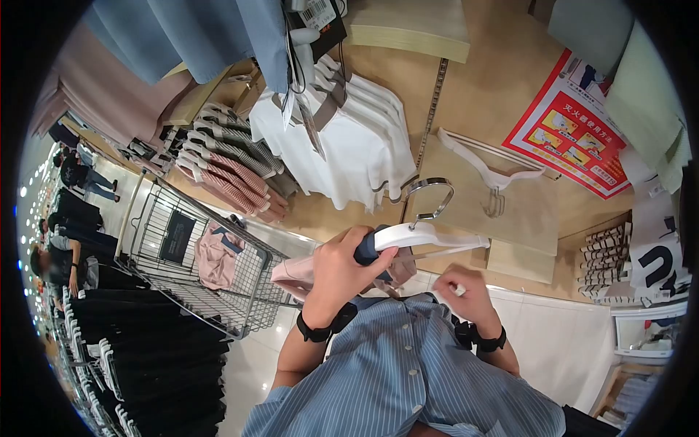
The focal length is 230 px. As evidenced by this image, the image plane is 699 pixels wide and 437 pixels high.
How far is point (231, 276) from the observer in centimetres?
104.6

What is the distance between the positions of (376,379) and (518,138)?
31.36 inches

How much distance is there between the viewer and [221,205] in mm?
1688

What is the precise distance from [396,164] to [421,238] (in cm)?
35.4

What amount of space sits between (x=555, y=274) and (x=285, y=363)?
1771mm

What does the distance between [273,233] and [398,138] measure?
52.58 inches

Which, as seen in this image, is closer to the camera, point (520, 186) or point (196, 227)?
point (520, 186)

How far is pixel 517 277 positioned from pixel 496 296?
0.223m

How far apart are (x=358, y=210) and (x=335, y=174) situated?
630 millimetres

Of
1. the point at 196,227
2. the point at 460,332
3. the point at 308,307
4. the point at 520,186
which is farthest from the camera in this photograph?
the point at 196,227

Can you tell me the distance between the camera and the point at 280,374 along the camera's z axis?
312 millimetres

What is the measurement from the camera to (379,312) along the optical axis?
0.522 meters

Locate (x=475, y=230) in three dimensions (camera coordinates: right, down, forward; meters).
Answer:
(0.359, 0.040, 0.619)

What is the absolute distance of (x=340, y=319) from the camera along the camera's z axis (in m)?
0.341

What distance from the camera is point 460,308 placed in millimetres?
291

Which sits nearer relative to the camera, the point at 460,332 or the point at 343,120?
the point at 460,332

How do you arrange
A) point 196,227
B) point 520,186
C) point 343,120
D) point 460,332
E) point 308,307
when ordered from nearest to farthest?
point 308,307, point 460,332, point 343,120, point 520,186, point 196,227

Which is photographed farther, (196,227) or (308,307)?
(196,227)

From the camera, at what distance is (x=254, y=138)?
0.722 metres

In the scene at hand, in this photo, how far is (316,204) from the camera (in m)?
1.518

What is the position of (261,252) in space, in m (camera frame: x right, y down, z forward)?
(-0.327, 0.120, 0.707)

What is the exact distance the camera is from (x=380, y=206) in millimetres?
1220

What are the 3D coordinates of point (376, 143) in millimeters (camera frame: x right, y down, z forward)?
(45, -178, 525)
